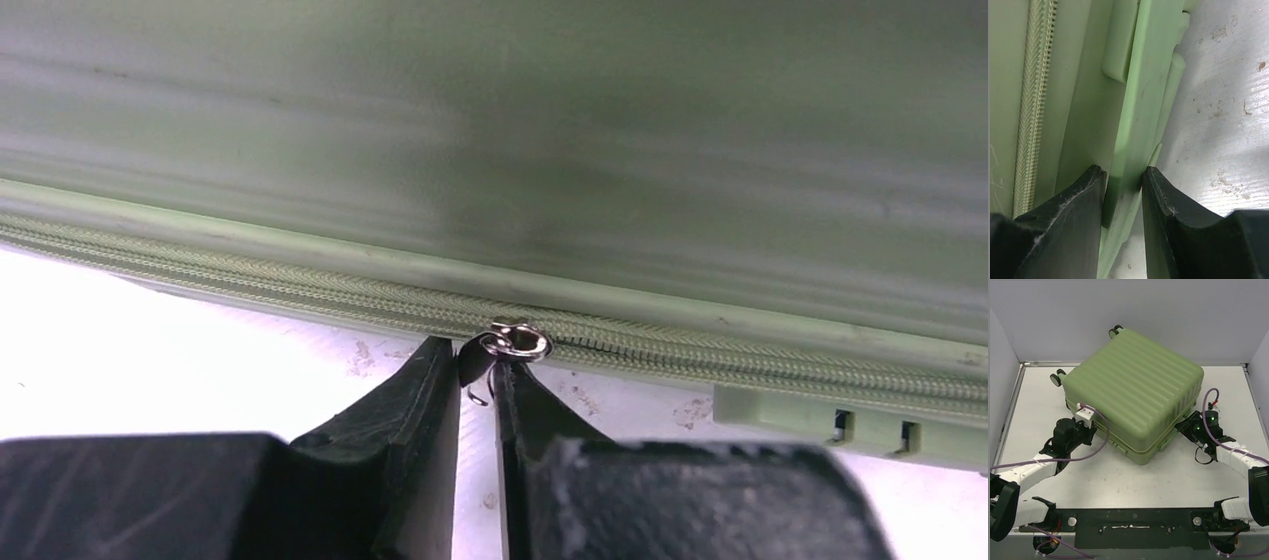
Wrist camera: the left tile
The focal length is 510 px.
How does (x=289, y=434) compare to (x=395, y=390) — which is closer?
(x=395, y=390)

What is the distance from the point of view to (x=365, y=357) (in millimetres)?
240

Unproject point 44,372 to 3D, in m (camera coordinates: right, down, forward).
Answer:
(-0.215, 0.041, 0.240)

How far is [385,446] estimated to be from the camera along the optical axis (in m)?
0.07

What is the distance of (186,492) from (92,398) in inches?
10.54

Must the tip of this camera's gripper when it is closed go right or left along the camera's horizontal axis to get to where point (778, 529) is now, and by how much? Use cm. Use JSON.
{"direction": "right", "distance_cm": 2.2}

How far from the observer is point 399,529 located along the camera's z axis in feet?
0.21

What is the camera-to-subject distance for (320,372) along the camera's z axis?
23.8cm

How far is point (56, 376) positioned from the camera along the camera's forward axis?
23.9cm

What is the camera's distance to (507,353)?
121 mm

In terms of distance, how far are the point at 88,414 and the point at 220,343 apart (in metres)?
0.07

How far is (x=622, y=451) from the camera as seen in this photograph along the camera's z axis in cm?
3.3

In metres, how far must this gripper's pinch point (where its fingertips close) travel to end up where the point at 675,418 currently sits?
0.13

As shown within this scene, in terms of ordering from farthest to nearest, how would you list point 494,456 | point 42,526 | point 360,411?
point 494,456 > point 360,411 > point 42,526

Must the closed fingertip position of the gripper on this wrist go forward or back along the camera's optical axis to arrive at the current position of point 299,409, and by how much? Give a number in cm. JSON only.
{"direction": "forward", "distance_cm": 8.4}

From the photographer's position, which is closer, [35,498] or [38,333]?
[35,498]

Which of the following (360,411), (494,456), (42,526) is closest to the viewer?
(42,526)

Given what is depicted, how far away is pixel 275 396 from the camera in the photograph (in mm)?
235

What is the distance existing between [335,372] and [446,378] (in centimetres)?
13.9

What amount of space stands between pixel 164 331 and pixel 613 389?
0.22 m

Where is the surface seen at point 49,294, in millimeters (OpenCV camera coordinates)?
(-223, 3, 251)

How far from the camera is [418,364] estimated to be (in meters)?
0.12

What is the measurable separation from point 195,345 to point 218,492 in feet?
0.81

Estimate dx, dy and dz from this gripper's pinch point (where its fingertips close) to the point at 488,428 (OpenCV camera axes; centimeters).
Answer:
(0.4, 4.7, 8.1)

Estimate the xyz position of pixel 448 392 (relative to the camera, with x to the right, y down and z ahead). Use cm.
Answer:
(-1.0, 2.4, 11.5)

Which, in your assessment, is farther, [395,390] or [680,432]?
[680,432]

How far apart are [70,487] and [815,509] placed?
4.7cm
